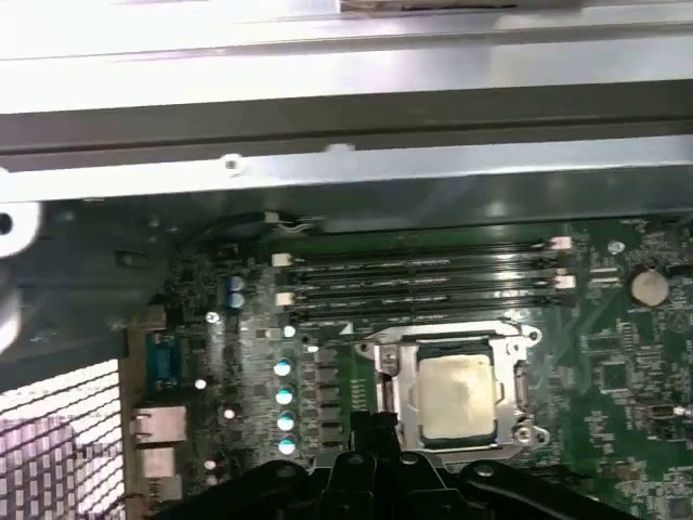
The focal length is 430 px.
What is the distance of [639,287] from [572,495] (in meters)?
0.183

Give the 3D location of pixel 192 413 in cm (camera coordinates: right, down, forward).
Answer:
(-7.7, 7.5, 21.6)

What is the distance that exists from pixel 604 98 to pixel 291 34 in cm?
22.8

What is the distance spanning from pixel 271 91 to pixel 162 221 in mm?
135

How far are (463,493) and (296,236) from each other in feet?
0.514

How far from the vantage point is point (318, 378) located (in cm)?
22.9

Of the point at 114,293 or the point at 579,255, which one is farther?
the point at 579,255

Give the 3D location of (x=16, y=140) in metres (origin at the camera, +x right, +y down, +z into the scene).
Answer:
(-0.069, -0.026, 0.089)

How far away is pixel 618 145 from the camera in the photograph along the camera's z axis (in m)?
0.092

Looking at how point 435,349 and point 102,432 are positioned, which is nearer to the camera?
point 102,432

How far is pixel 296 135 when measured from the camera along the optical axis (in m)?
0.090

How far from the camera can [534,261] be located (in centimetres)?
23.6

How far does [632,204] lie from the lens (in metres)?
0.213

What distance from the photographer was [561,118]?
91 millimetres

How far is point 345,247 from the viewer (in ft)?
0.779

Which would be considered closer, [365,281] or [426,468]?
[426,468]

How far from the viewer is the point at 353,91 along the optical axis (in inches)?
10.59
